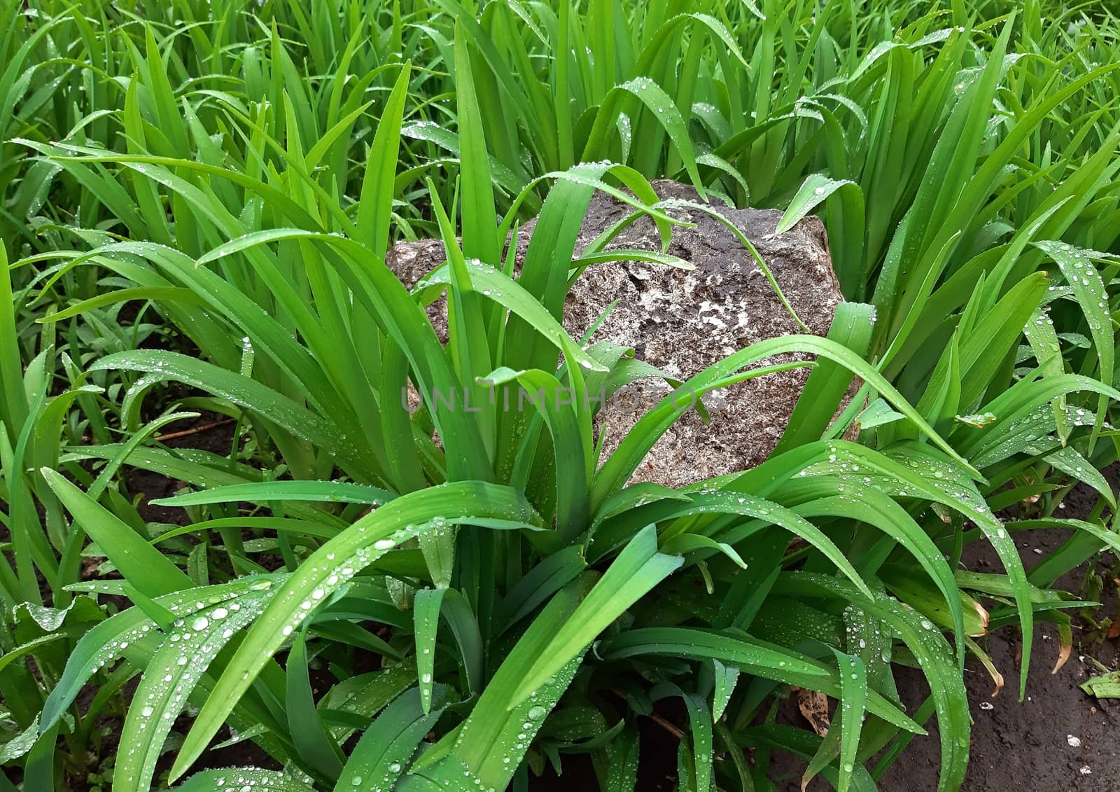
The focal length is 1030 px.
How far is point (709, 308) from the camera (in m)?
0.865
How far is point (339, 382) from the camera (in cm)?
72.0
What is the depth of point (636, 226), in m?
0.929
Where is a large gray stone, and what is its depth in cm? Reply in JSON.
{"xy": [690, 321], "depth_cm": 85.9}
